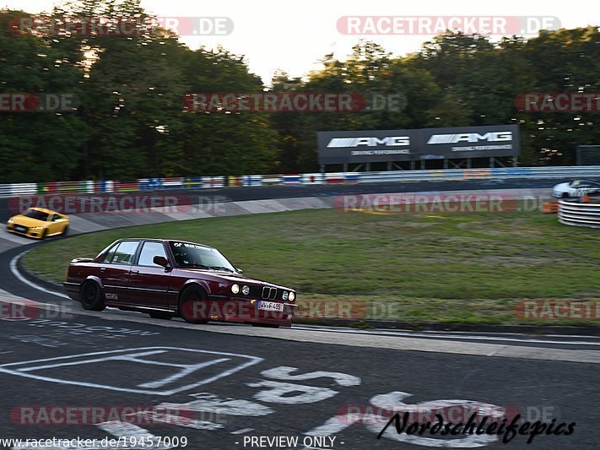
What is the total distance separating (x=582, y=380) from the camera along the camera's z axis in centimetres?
701

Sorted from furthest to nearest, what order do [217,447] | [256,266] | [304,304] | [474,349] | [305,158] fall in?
[305,158] > [256,266] > [304,304] > [474,349] > [217,447]

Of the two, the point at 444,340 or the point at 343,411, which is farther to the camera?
the point at 444,340

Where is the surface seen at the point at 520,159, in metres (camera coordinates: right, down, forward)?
(19.63, -5.79, 62.68)

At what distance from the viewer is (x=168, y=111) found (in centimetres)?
5476

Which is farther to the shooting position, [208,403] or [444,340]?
[444,340]

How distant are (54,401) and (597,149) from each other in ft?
184

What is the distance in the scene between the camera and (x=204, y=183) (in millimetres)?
46566

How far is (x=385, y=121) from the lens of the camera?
204 ft

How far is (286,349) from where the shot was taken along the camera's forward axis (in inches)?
338

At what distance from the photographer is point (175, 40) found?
6059 centimetres

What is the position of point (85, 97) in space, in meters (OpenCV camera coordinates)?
(-15.49, -9.21, 50.33)

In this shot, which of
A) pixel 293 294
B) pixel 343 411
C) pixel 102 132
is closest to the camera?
pixel 343 411

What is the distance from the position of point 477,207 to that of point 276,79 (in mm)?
47295

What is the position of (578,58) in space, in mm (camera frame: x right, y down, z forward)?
(26044, -15550, 65838)

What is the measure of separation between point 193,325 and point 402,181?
39884mm

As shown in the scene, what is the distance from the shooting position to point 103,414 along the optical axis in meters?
5.54

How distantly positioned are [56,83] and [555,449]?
46854 millimetres

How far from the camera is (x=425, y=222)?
97.5ft

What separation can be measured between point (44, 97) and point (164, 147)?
460 inches

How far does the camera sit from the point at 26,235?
89.3 feet

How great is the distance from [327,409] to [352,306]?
7.98 meters
